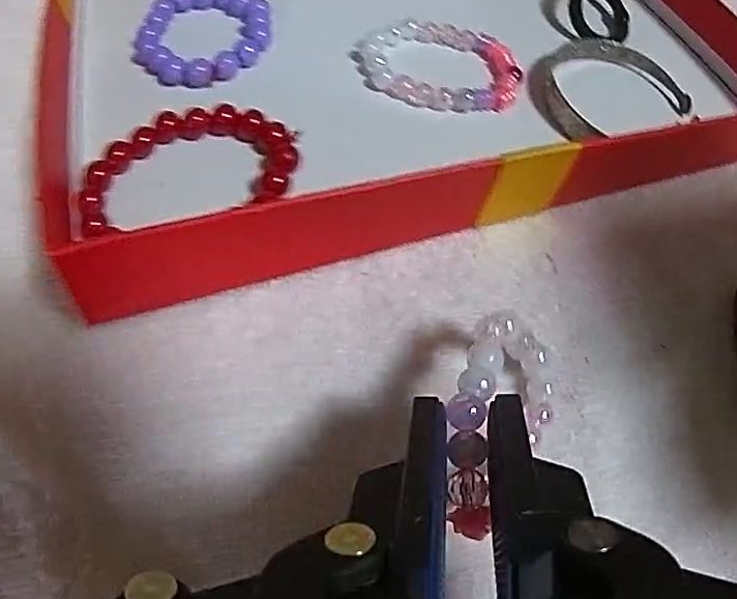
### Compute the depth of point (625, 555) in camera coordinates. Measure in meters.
0.071 m

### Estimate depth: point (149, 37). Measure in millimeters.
210 mm

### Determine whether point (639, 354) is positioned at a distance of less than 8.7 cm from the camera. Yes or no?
no

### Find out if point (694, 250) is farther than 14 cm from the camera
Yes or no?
yes

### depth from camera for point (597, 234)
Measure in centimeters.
18.2 cm

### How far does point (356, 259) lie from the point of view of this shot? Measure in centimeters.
17.3 cm

